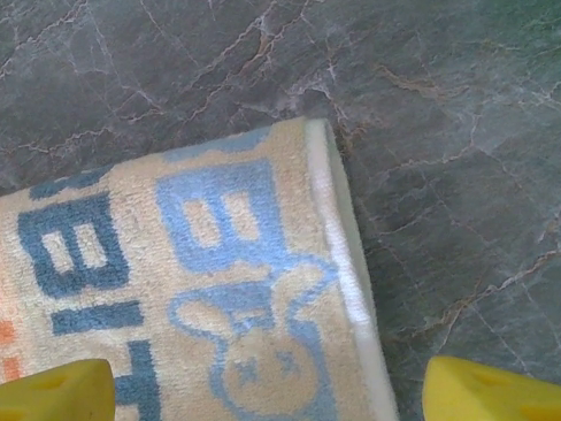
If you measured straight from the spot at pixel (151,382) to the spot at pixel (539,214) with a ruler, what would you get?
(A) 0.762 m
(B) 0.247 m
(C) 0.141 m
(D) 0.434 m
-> C
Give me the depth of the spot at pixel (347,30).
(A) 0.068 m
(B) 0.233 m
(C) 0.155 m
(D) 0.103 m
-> C
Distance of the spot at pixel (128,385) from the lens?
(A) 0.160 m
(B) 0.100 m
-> A
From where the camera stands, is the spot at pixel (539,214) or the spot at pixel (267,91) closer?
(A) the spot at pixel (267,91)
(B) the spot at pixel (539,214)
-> B
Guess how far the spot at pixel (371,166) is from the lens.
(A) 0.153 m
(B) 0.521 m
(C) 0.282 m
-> A
